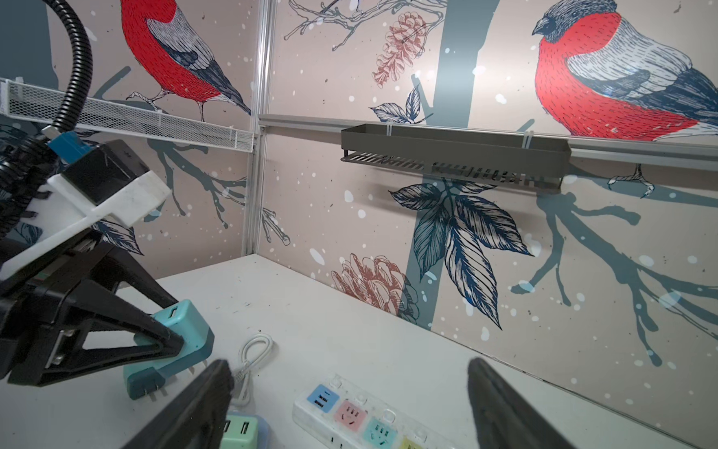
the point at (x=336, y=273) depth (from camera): 0.809m.
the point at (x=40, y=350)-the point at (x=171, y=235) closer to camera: The point at (x=40, y=350).
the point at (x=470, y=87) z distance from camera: 0.600m.
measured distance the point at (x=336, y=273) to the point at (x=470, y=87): 0.558m.
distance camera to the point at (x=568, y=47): 0.512m.
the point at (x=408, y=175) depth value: 0.687m.
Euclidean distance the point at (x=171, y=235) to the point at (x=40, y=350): 0.659m.
